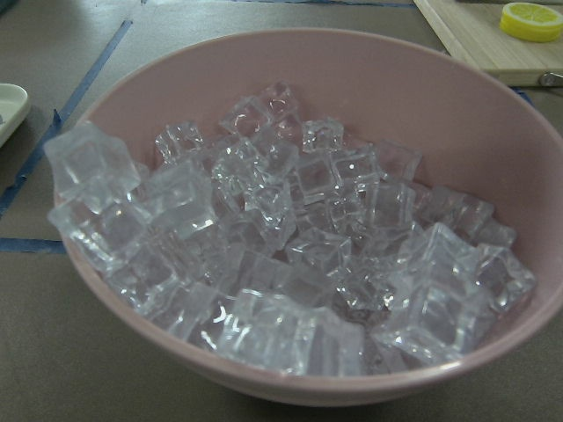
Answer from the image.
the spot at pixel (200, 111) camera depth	23 cm
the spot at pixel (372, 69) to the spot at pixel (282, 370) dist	18 cm
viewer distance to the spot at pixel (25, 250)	25 cm
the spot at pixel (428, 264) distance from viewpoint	15 cm
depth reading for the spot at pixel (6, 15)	48 cm
